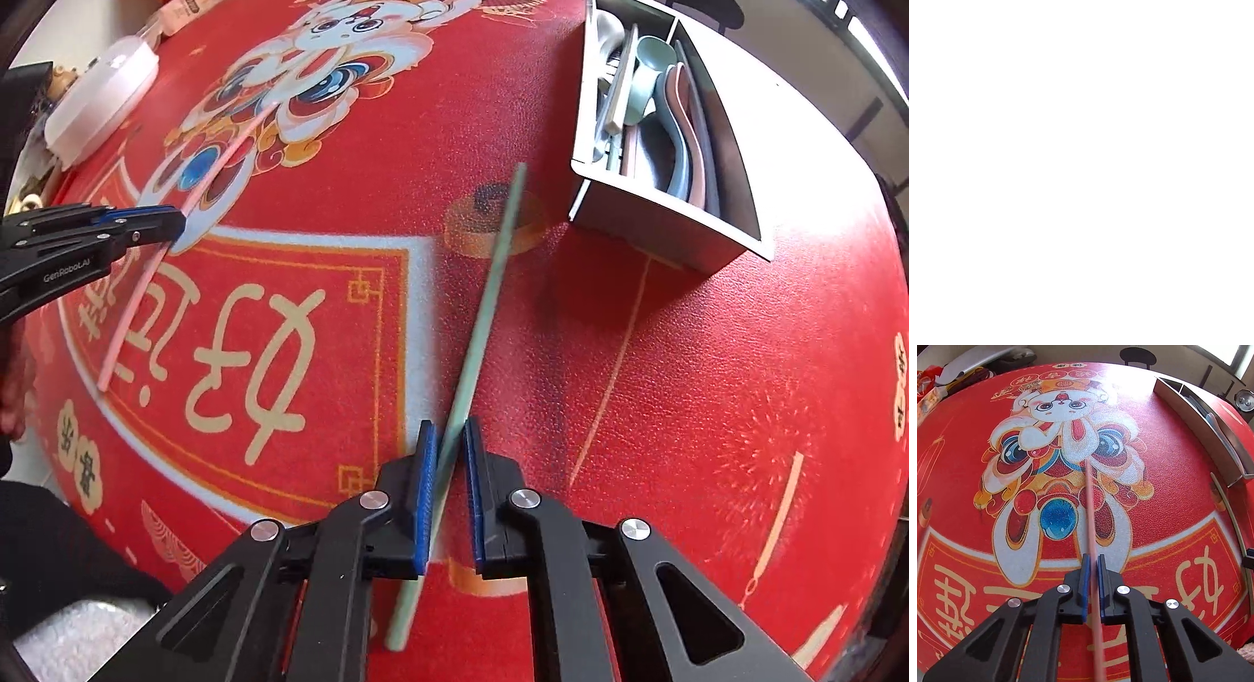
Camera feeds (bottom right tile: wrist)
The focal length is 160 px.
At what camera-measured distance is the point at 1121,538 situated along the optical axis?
138 mm

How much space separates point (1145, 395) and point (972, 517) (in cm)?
35.8

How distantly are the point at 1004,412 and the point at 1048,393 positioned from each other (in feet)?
0.290

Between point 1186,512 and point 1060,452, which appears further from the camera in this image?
point 1060,452

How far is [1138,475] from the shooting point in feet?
0.538

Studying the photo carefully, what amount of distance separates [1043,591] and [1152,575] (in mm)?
96

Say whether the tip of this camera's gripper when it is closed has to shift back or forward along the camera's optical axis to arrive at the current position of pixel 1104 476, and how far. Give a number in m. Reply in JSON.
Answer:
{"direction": "forward", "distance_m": 0.032}

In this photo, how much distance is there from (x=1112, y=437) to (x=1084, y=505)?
0.104 m

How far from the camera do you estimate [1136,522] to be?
144 millimetres

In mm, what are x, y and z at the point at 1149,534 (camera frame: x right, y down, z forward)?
(60, 19, 140)

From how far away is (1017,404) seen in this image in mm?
218

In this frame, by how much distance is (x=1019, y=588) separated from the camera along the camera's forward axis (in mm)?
119

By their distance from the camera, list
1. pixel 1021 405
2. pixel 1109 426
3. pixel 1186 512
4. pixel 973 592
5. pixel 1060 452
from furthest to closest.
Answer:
pixel 1021 405
pixel 1109 426
pixel 1060 452
pixel 1186 512
pixel 973 592

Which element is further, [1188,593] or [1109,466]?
[1109,466]

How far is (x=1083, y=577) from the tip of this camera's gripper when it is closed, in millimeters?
40

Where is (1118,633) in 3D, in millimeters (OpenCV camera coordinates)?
(27, 103, 106)

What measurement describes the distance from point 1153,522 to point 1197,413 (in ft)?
0.688

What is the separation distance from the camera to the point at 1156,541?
13.7 centimetres

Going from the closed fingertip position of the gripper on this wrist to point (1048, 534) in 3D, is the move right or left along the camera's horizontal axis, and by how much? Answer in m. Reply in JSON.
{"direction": "left", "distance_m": 0.038}

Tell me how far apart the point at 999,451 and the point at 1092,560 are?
173 millimetres

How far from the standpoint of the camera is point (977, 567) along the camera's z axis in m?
0.123

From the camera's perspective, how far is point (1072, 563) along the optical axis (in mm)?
129

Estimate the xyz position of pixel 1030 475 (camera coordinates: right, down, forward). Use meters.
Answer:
(-0.059, -0.041, 0.160)

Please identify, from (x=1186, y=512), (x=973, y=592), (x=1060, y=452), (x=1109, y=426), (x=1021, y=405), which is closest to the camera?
(x=973, y=592)

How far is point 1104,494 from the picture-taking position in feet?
0.504

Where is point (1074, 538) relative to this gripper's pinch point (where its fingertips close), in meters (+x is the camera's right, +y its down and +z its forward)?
(-0.015, -0.016, 0.008)
